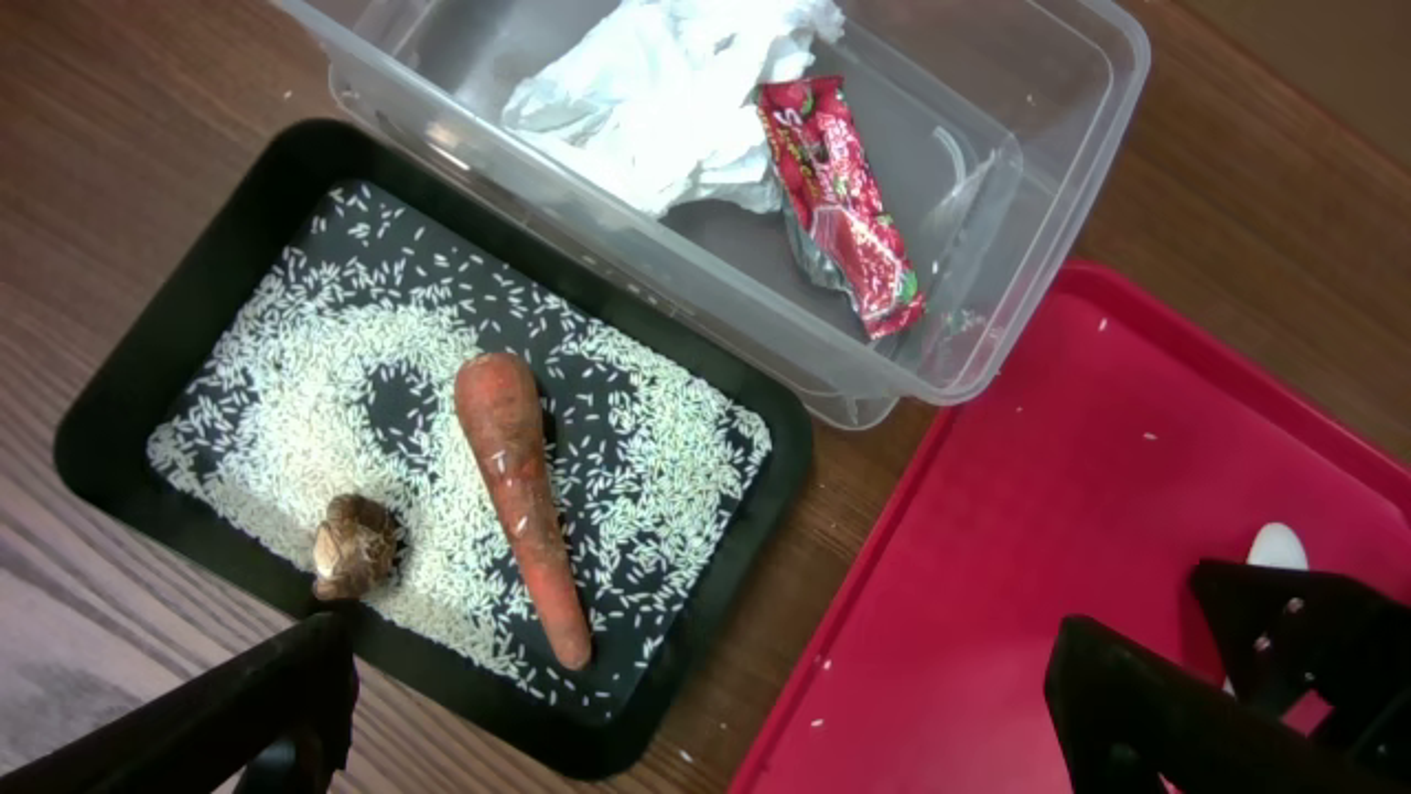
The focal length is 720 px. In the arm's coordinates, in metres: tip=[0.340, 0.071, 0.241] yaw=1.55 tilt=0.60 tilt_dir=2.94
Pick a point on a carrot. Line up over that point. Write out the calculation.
Carrot: pixel (497, 398)
Going straight down, the gripper lands at: (639, 540)
Error right in the image: about -0.063 m
Error up in the image: about 0.062 m
Image right, in the arm's axes = (cos(yaw), sin(yaw)) = (cos(1.55), sin(1.55)) = (0.021, 1.000)
Image up, in the arm's axes = (-sin(yaw), cos(yaw)) = (-1.000, 0.021)
Move = error right * image right + error up * image up = -0.063 * (0.021, 1.000) + 0.062 * (-1.000, 0.021) = (-0.063, -0.062) m
Target = tip + move = (0.340, 0.071) + (-0.063, -0.062) = (0.277, 0.009) m
Length of the move = sqrt((-0.063)^2 + (-0.062)^2) = 0.088 m
Already lined up (within 0.02 m)? 0.088 >= 0.02, so no
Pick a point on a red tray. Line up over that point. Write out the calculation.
Red tray: pixel (1134, 448)
Going straight down, the gripper lands at: (639, 540)
Error right in the image: about 0.260 m
Error up in the image: about 0.046 m
Image right, in the arm's axes = (cos(yaw), sin(yaw)) = (cos(1.55), sin(1.55)) = (0.021, 1.000)
Image up, in the arm's axes = (-sin(yaw), cos(yaw)) = (-1.000, 0.021)
Move = error right * image right + error up * image up = 0.260 * (0.021, 1.000) + 0.046 * (-1.000, 0.021) = (-0.041, 0.261) m
Target = tip + move = (0.340, 0.071) + (-0.041, 0.261) = (0.299, 0.332) m
Length of the move = sqrt((-0.041)^2 + 0.261^2) = 0.264 m
Already lined up (within 0.02 m)? 0.264 >= 0.02, so no
